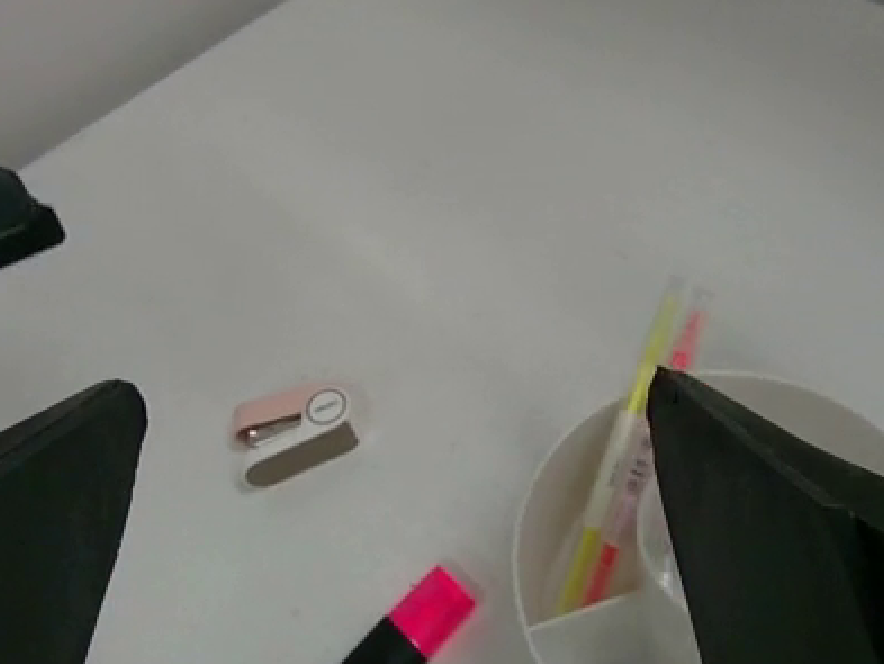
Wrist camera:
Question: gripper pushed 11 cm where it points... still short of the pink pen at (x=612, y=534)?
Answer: No.

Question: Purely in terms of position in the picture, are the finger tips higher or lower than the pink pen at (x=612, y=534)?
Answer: Higher.

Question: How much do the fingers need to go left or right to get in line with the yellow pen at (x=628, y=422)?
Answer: Right 8.2 cm.

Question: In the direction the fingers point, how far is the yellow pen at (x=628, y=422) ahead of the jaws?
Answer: 9.1 cm.

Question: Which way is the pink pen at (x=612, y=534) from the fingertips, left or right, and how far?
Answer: Right 7.5 cm.

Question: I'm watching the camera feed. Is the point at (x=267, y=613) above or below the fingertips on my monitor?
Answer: Below.

